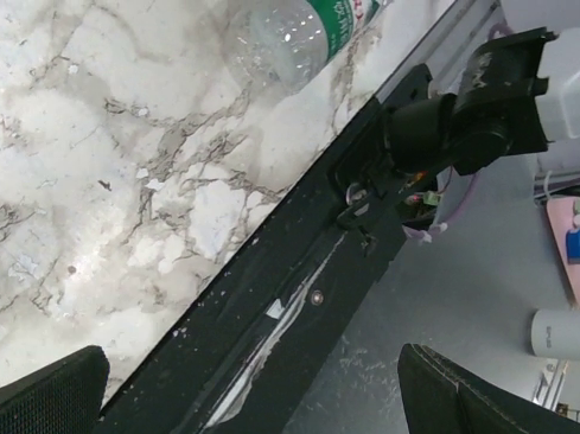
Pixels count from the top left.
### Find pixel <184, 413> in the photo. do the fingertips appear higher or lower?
Higher

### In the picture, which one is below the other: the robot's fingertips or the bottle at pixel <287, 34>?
The robot's fingertips

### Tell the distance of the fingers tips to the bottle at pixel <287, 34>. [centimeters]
Approximately 25.1 cm

